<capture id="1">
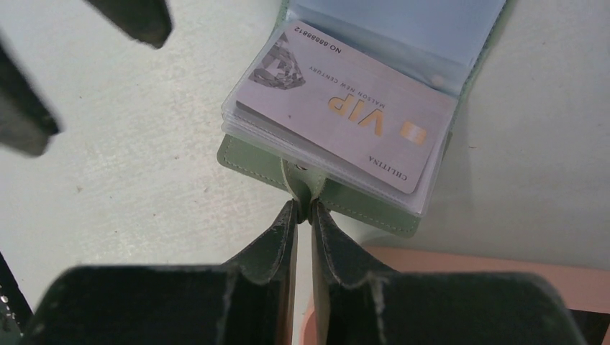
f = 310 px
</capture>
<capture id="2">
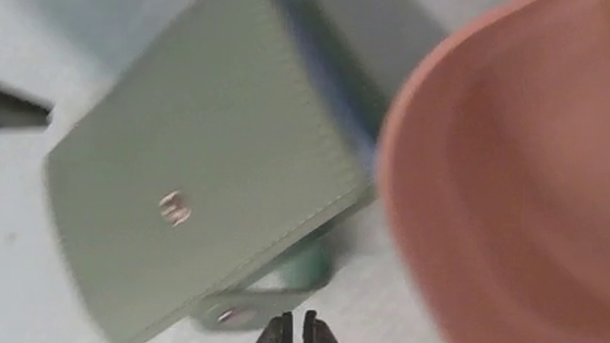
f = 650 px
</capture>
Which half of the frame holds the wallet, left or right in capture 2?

left

